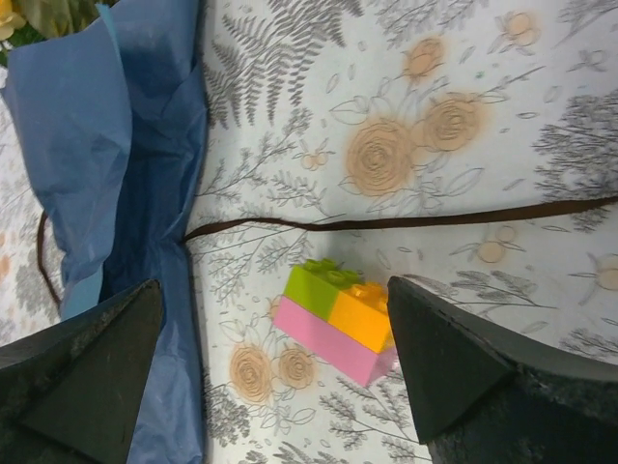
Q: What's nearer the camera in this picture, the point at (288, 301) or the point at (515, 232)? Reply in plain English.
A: The point at (515, 232) is the nearer one.
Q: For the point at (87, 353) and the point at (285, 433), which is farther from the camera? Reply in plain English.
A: the point at (285, 433)
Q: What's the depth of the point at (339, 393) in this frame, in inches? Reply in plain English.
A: The point at (339, 393) sits about 9.9 inches away.
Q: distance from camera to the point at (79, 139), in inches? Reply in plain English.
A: 10.3 inches from the camera.
